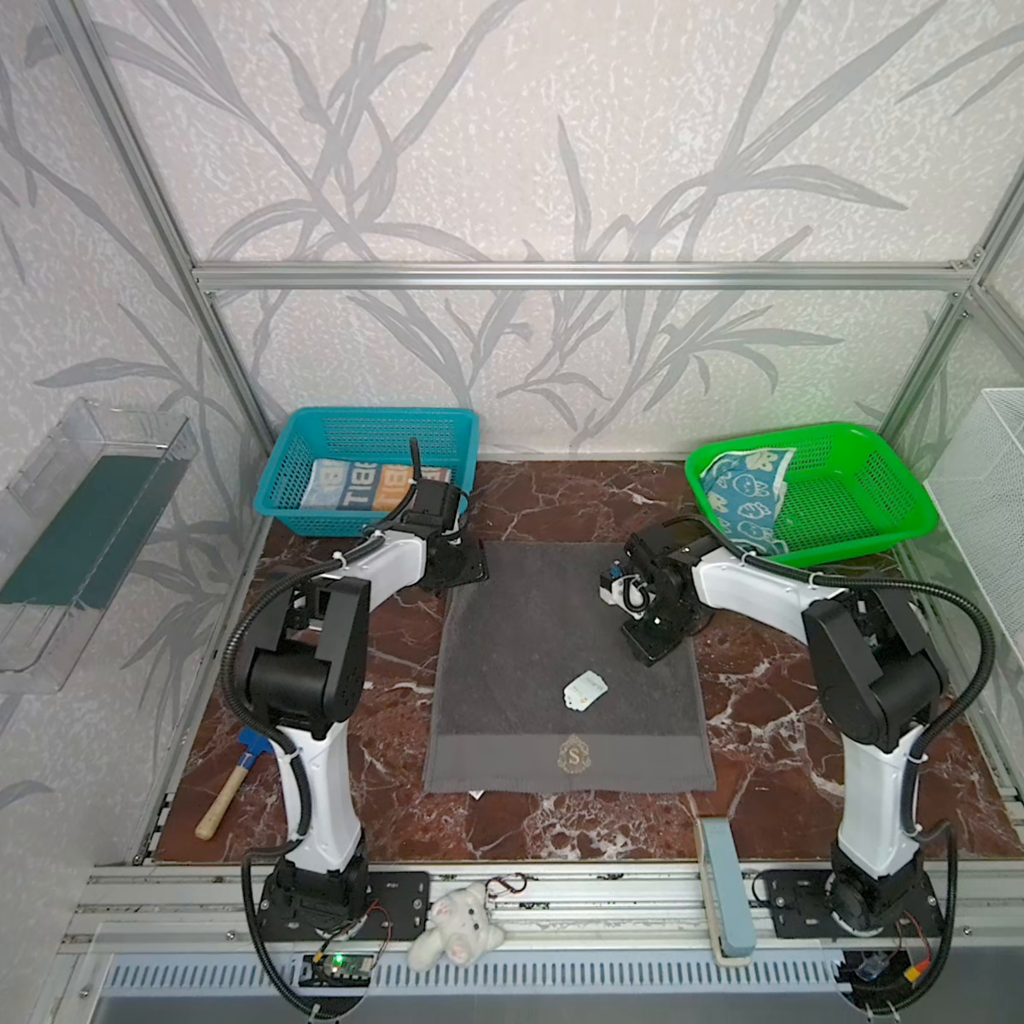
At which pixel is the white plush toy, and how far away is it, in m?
(462, 924), 0.707 m
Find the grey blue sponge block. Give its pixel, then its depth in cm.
(734, 915), 69.8 cm
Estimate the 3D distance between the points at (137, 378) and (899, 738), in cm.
101.4
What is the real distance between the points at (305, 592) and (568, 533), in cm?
60.9
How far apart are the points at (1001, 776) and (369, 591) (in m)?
0.902
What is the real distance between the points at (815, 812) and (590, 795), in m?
0.300
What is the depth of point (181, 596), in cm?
97.4
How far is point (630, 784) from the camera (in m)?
0.842
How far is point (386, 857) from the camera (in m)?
0.792
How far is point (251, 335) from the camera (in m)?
1.063
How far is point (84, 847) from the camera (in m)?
0.774
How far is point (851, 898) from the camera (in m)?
0.659
